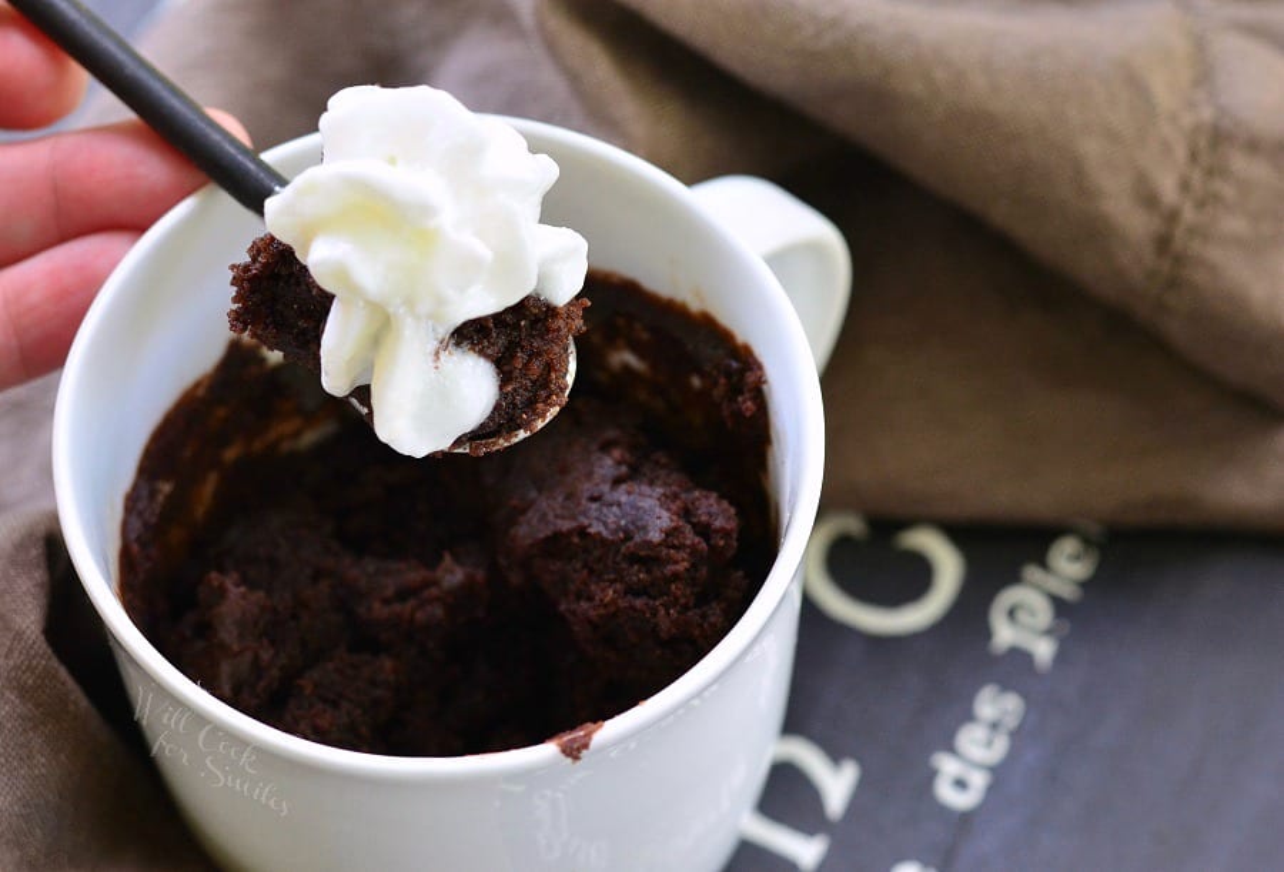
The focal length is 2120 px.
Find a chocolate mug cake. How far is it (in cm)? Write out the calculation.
Pixel: (457, 545)
Edges: (126, 597), (765, 494)
Size in the image = sqrt((765 - 126)**2 + (597 - 494)**2) = 647 px
Actual size ~ 7.9 cm
Depth = focal length * actual size / size in the image = 2120 * 7.9 / 647 = 25.9 cm
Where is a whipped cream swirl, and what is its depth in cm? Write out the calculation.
Pixel: (421, 251)
Edges: (415, 89), (427, 451)
Size in the image = sqrt((427 - 415)**2 + (451 - 89)**2) = 362 px
Actual size ~ 3.9 cm
Depth = focal length * actual size / size in the image = 2120 * 3.9 / 362 = 22.8 cm
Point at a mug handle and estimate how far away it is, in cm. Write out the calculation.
Pixel: (788, 250)
Edges: (729, 176), (842, 324)
Size in the image = sqrt((842 - 729)**2 + (324 - 176)**2) = 186 px
Actual size ~ 2.3 cm
Depth = focal length * actual size / size in the image = 2120 * 2.3 / 186 = 26.2 cm
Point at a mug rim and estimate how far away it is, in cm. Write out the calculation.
Pixel: (475, 761)
Edges: (70, 555), (818, 481)
Size in the image = sqrt((818 - 70)**2 + (555 - 481)**2) = 752 px
Actual size ~ 7.8 cm
Depth = focal length * actual size / size in the image = 2120 * 7.8 / 752 = 22.0 cm
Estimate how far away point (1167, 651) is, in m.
0.292
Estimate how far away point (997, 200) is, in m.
0.290
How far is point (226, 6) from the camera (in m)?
0.303
